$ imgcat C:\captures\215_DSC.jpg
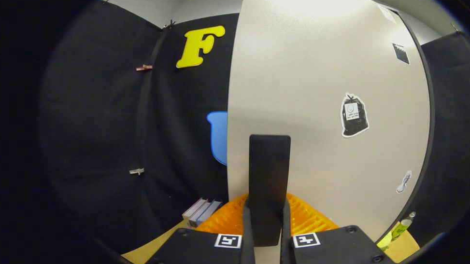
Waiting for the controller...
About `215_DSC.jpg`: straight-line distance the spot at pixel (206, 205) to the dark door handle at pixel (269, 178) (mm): 485
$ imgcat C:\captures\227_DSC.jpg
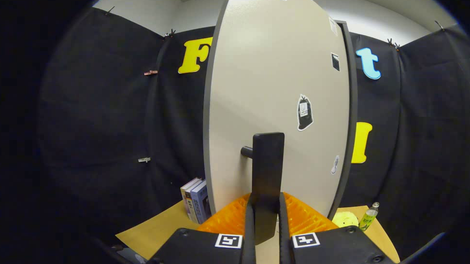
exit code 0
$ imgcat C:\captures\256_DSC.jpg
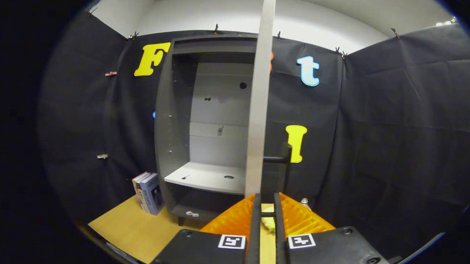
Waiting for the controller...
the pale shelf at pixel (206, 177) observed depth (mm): 669
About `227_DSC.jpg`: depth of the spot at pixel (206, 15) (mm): 921
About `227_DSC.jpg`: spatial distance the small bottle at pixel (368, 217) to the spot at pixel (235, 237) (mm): 708
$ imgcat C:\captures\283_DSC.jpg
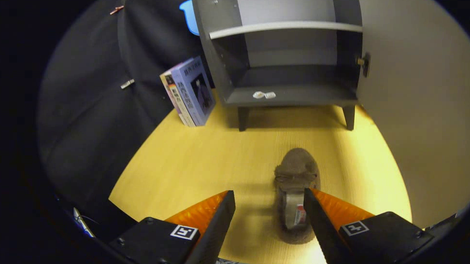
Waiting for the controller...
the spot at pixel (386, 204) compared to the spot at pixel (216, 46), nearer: spot at pixel (386, 204)
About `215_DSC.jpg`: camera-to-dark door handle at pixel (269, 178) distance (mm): 106
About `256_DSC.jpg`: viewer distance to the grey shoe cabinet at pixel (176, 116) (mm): 683
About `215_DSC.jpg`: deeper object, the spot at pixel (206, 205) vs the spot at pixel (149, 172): spot at pixel (149, 172)
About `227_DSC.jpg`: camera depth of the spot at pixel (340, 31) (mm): 261
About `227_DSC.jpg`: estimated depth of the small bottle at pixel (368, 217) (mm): 379
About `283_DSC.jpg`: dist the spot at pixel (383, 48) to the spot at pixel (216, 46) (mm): 346
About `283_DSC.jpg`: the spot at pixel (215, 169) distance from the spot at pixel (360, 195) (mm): 338
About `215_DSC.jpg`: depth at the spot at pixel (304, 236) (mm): 60
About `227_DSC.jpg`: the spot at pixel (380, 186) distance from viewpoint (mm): 731
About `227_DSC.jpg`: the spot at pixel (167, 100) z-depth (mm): 1023
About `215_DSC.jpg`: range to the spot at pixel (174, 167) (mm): 882
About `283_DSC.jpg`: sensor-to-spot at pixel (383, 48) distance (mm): 133
